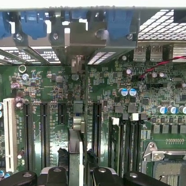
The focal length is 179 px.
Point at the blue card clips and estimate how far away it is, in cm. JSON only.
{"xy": [32, 24], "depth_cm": 8.7}
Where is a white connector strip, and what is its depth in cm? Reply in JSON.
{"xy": [8, 132], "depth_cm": 20.6}
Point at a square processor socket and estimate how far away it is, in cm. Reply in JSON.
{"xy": [174, 167], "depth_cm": 21.5}
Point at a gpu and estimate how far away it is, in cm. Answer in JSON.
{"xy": [75, 153], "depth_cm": 13.4}
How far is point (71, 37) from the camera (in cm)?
10.0
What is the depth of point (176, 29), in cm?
13.1
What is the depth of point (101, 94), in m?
0.21
